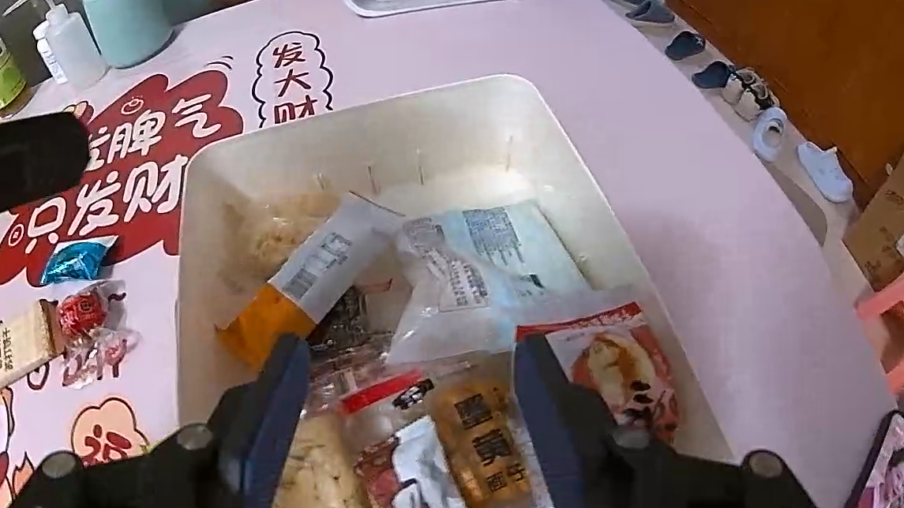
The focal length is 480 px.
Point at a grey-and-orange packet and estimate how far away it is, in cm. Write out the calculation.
Pixel: (315, 282)
Edges: (238, 359), (381, 206)
Apparent span = √((381 − 238)² + (359 − 206)²) = 209 px
Actual span ≈ 13.1 cm
Depth = focal length × actual span ÷ apparent span = 480 × 13.1 ÷ 209 = 30.1 cm
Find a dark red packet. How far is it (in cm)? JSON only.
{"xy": [425, 495], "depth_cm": 19.6}
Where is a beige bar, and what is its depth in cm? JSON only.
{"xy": [11, 353], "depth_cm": 30.0}
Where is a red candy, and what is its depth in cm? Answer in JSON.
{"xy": [86, 310], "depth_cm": 30.7}
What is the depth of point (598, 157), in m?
0.390
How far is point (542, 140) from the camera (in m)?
0.318
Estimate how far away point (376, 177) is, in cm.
36.6
